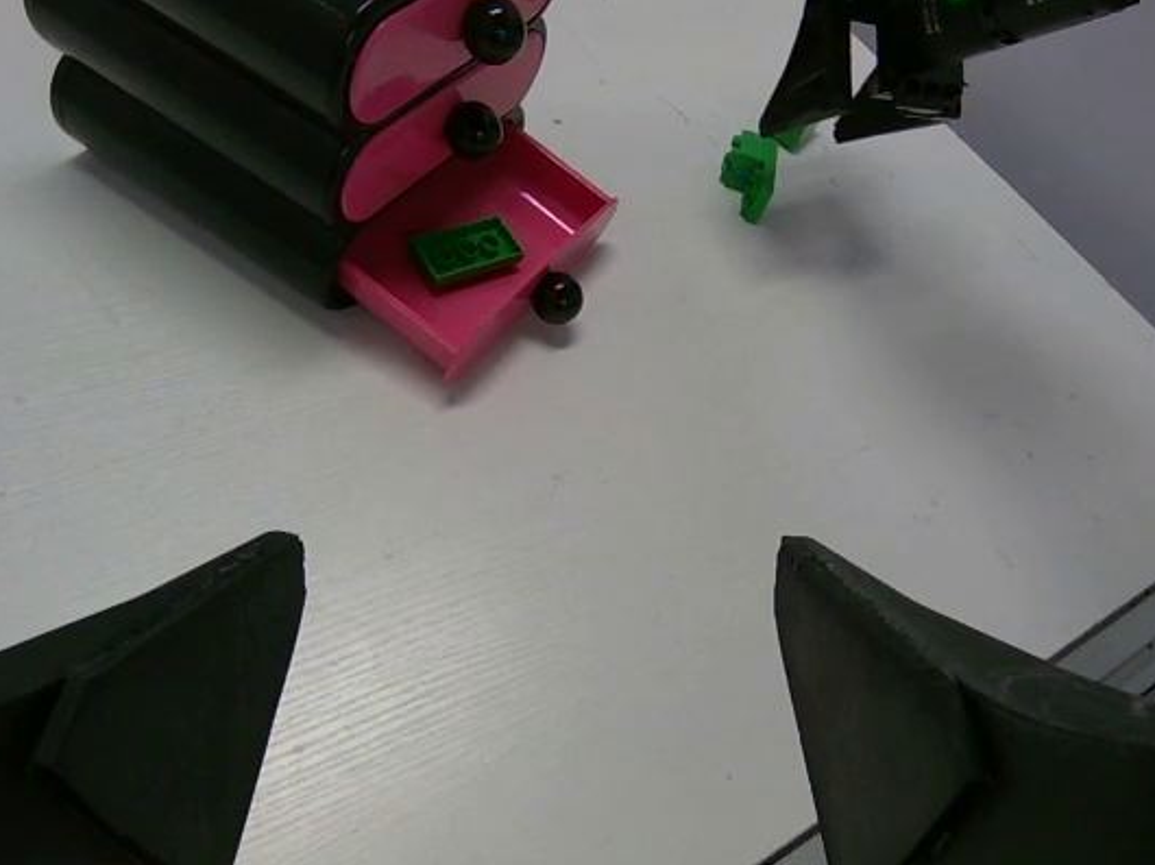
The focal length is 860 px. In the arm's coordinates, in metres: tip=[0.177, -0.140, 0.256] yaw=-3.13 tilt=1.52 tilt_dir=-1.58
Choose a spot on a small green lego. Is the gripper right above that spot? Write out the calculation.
Small green lego: pixel (463, 253)
Where the gripper would land: (382, 846)
Error right in the image ≈ 0.004 m
Error up in the image ≈ 0.317 m
Image right, in the arm's axes = (cos(yaw), sin(yaw)) = (cos(-3.13), sin(-3.13)) = (-1.000, -0.012)
Image up, in the arm's axes = (-sin(yaw), cos(yaw)) = (0.012, -1.000)
Move = error right · image right + error up · image up = 0.004 · (-1.000, -0.012) + 0.317 · (0.012, -1.000) = (0.000, -0.317) m
Goal = tip + move = (0.177, -0.140) + (0.000, -0.317) = (0.177, -0.457) m
Length of the move = √(0.000² + (-0.317)²) = 0.317 m
Lined up (within 0.02 m)? 0.317 ≥ 0.02, so no
